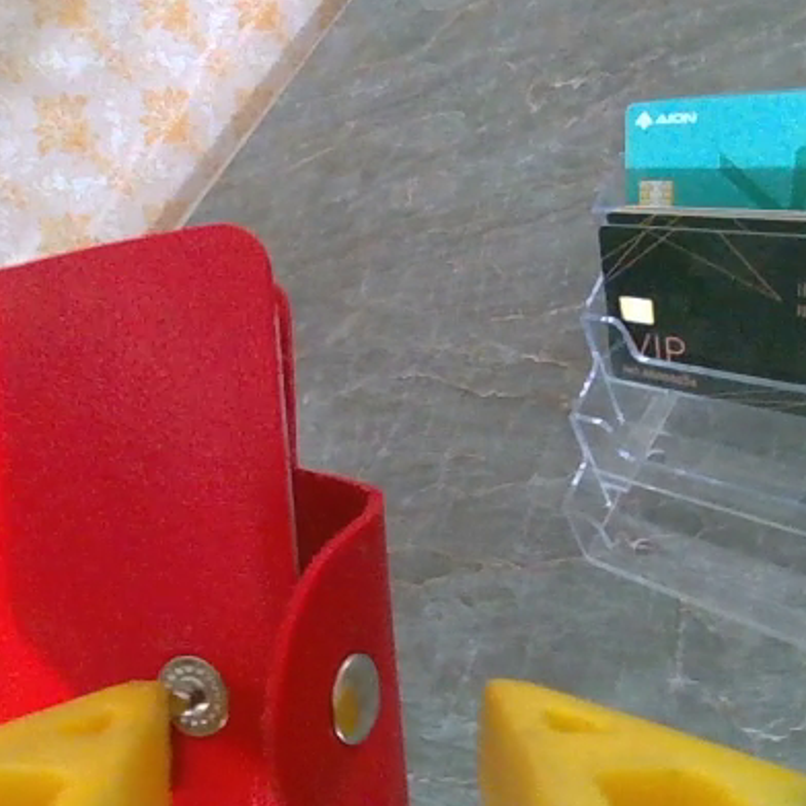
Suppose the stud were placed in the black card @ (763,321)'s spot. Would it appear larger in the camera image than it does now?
no

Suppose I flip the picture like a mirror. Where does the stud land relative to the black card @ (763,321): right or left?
right

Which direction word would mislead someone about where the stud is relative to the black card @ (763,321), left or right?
right

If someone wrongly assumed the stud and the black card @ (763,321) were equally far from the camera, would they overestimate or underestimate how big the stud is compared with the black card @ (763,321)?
overestimate

